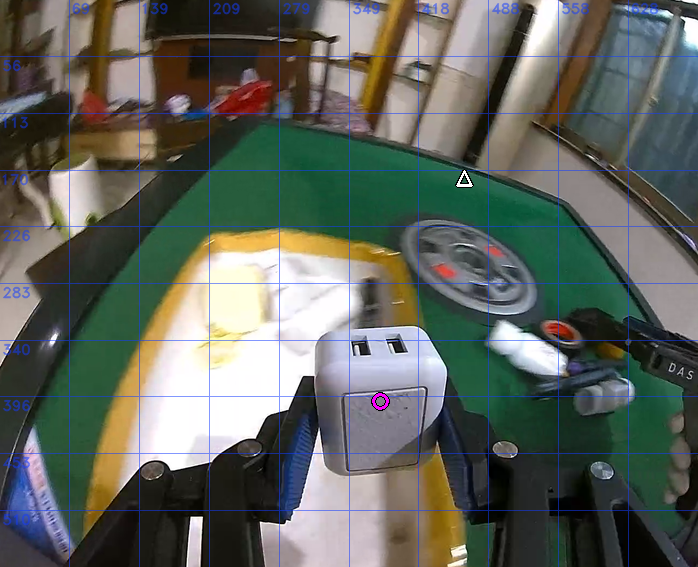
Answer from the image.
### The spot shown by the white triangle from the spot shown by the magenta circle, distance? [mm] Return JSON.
{"answer_mm": 683}

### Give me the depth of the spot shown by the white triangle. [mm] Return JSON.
{"answer_mm": 672}

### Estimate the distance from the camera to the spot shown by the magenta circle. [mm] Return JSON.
{"answer_mm": 90}

